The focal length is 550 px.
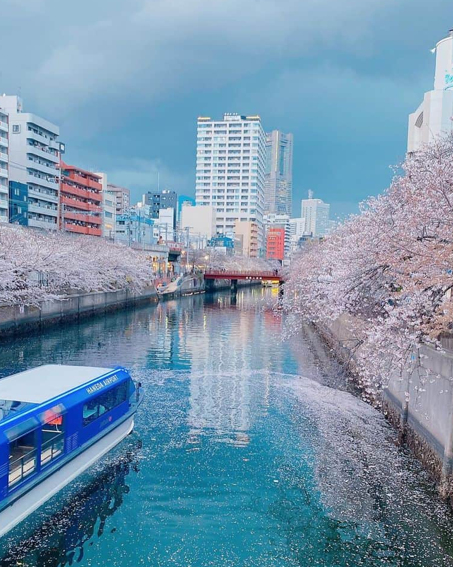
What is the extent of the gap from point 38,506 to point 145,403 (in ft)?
33.9

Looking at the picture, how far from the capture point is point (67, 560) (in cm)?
1076

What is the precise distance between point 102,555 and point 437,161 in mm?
18814

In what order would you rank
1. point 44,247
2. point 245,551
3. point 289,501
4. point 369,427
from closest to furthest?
point 245,551
point 289,501
point 369,427
point 44,247

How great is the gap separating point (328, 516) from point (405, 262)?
7327 millimetres

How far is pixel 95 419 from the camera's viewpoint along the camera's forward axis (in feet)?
52.7

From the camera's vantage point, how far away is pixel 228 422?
20.7 meters

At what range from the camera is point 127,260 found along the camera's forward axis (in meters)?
73.0

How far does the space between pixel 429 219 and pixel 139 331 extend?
1371 inches

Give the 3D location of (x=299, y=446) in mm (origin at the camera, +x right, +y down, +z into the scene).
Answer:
(2441, 5457, 18216)

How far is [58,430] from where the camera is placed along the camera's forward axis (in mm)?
14033

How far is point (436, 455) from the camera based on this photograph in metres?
15.7

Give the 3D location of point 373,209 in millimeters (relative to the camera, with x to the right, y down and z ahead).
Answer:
(7789, -3891, 30155)

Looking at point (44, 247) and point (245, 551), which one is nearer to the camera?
point (245, 551)

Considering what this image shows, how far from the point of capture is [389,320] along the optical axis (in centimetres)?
1551

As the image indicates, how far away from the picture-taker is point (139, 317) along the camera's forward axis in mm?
59352

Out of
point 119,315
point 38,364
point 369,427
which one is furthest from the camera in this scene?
point 119,315

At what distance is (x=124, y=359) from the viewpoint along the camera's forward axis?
3289 cm

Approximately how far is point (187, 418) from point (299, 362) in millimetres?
14843

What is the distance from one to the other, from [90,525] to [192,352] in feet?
82.0

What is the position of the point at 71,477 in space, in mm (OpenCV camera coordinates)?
(-4258, 5327, 14505)

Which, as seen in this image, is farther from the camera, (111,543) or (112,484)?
(112,484)
